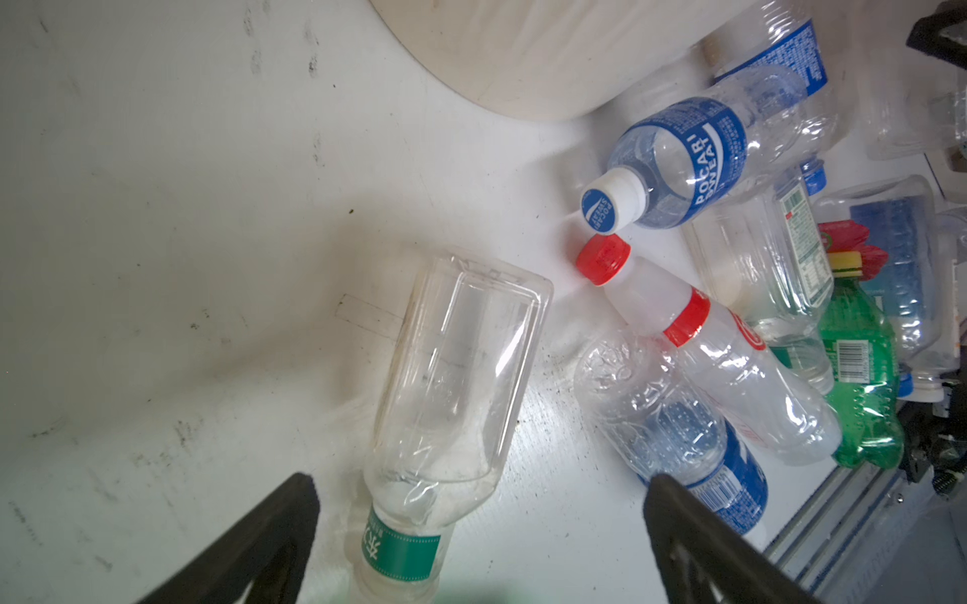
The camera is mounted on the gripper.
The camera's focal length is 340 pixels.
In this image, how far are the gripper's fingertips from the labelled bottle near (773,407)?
approx 8.5 in

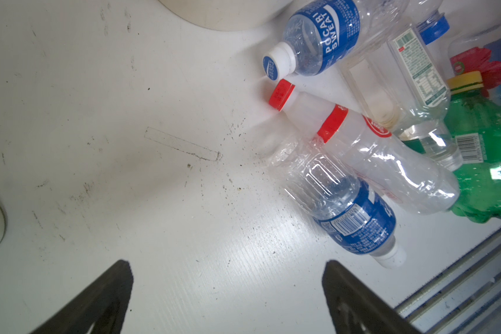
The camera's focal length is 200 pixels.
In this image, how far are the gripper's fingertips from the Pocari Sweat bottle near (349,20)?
approx 8.8 in

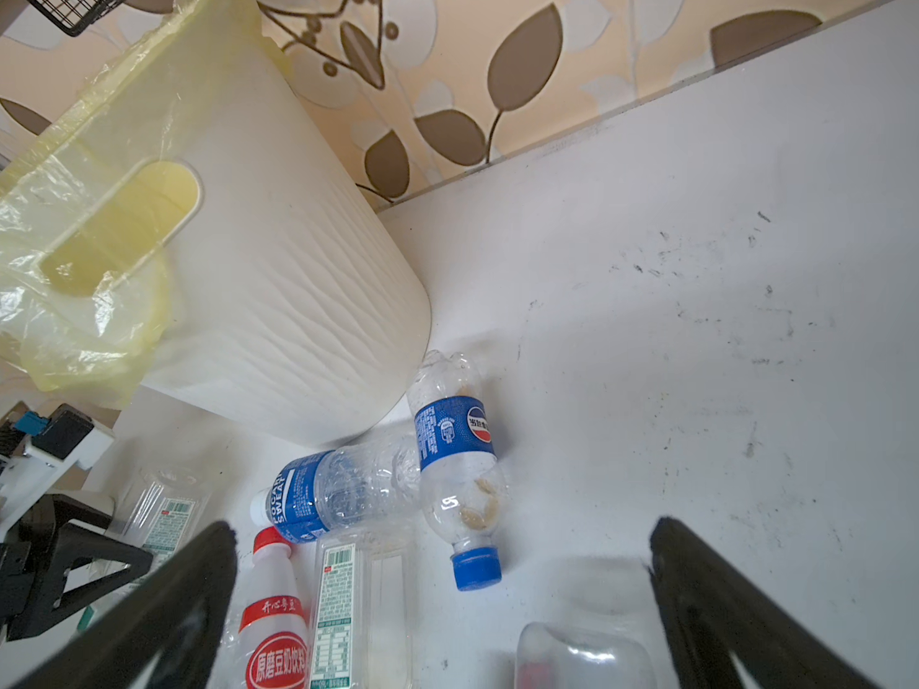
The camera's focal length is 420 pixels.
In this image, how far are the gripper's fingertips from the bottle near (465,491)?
approx 7.9 in

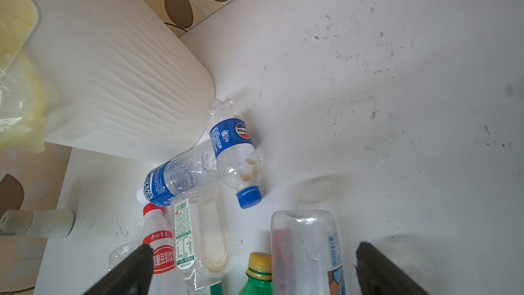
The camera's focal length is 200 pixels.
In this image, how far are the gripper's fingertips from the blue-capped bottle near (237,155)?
approx 7.1 in

